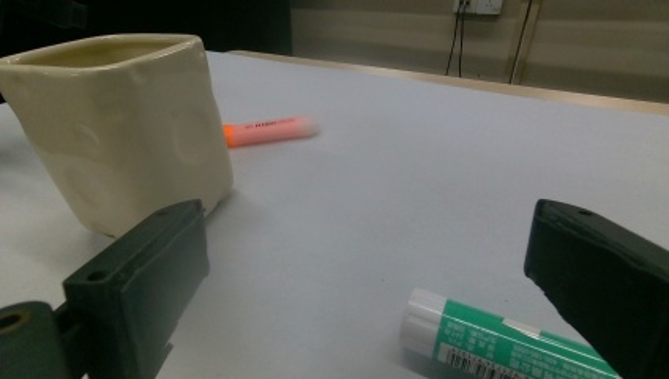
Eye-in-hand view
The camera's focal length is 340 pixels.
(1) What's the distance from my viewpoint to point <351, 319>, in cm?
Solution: 16.3 cm
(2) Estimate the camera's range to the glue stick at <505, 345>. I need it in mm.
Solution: 124 mm
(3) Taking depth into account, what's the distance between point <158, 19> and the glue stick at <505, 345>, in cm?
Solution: 109.8 cm
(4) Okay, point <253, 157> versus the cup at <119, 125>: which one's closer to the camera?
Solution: the cup at <119, 125>
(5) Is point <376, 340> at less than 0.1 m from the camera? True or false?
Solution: false
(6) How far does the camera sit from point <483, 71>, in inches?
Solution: 54.3 in
